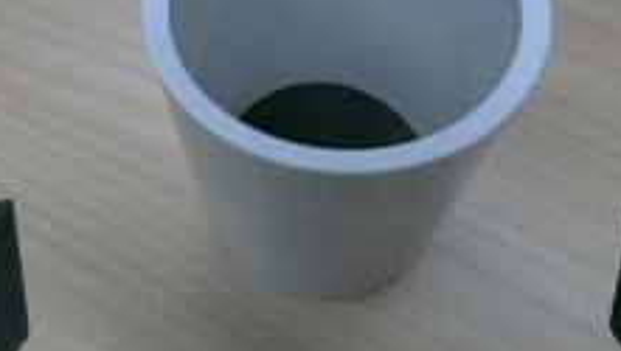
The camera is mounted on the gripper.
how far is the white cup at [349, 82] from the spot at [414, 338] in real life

roughly 3.4in

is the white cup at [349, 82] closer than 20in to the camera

yes

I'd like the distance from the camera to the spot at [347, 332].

roughly 7.7in

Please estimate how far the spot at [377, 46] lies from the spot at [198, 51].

roughly 2.4in

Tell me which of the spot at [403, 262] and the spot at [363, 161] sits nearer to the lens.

the spot at [363, 161]

